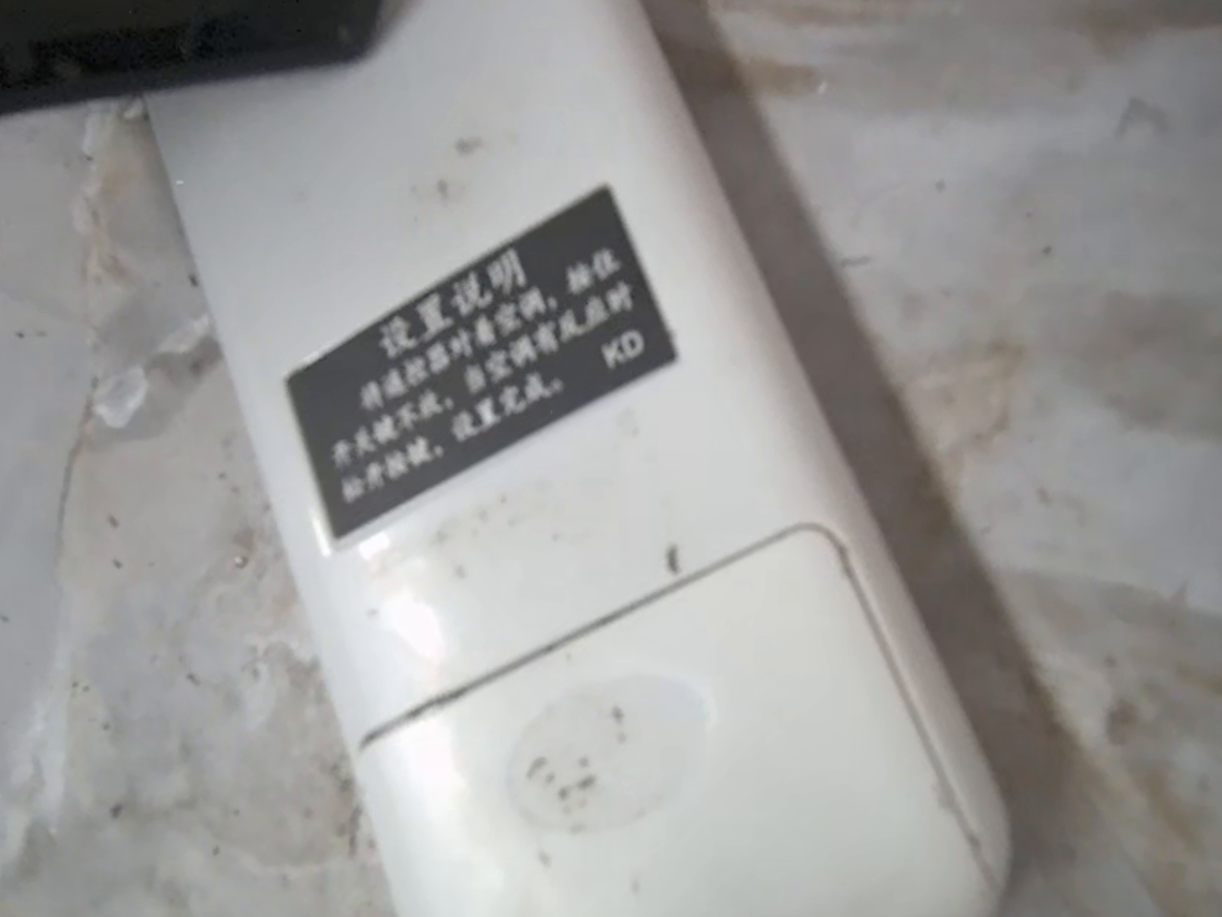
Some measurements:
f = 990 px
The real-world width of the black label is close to 1.6 cm.
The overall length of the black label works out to 3.6 cm.
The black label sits 9.1 cm from the camera.
